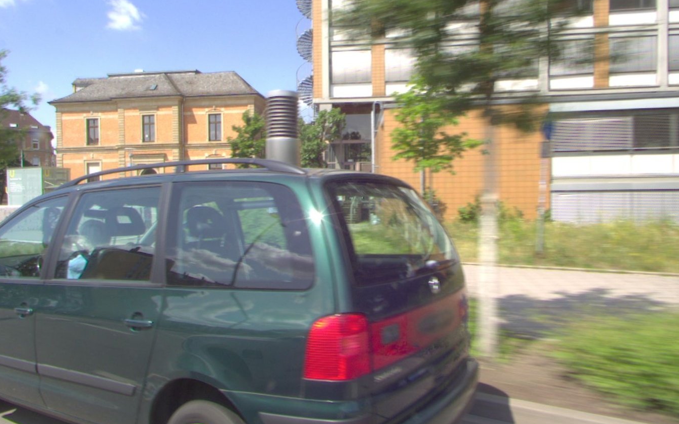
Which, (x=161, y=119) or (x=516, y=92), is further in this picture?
(x=161, y=119)

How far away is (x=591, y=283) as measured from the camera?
8.16 meters

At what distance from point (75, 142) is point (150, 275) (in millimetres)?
51648

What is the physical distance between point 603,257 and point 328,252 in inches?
326

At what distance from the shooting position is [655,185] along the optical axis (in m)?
18.1

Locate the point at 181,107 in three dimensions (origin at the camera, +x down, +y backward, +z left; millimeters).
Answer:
(-9356, -45960, 14646)

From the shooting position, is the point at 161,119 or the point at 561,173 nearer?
the point at 561,173

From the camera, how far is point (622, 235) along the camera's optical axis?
11.2 meters

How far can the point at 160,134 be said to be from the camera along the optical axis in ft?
151

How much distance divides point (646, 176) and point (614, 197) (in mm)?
1364

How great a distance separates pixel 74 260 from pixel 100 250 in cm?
88

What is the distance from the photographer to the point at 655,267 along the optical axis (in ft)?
29.6

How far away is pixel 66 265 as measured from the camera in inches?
140

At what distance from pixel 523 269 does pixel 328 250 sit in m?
7.42

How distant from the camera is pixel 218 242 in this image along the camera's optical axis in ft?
7.74

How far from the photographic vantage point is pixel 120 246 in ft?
10.4

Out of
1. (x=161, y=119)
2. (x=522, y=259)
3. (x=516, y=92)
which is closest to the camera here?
(x=516, y=92)

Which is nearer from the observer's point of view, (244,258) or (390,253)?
(390,253)

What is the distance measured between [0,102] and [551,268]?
1189 cm

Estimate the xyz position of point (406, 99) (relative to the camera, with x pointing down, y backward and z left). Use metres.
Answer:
(-3.09, -14.11, -1.91)

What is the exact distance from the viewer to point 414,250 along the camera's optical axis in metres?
1.95

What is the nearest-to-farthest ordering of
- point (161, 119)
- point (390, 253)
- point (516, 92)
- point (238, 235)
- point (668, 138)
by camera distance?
point (390, 253) < point (238, 235) < point (516, 92) < point (668, 138) < point (161, 119)

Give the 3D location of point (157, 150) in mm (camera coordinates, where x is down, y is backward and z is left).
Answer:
(-5451, -46040, 16888)
